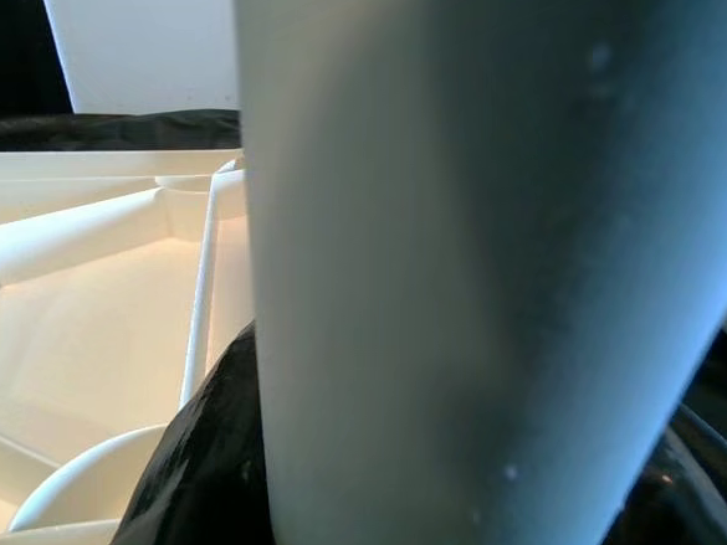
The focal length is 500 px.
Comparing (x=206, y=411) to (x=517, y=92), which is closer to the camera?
(x=517, y=92)

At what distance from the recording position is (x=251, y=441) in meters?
0.06

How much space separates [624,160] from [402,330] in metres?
0.03

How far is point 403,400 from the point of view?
53mm

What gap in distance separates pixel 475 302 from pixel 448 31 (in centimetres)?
2.4

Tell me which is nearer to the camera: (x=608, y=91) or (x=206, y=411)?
(x=608, y=91)

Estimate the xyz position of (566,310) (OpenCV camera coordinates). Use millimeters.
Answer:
(19, 4, 49)

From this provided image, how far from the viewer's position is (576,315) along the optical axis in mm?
49

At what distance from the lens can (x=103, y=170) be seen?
1.023 feet

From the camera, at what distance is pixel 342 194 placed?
1.77 inches

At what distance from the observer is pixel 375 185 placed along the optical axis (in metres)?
0.04

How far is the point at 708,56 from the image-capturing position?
0.133ft

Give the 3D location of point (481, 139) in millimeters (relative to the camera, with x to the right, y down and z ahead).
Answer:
(10, -11, 43)

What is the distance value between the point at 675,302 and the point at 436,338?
2.8cm

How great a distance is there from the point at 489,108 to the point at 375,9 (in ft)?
0.04

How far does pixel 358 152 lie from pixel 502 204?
0.044 ft

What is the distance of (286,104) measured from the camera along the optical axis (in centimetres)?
4.4

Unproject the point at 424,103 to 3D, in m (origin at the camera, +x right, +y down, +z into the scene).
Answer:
(0.005, -0.014, 0.042)

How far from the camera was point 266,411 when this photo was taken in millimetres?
61
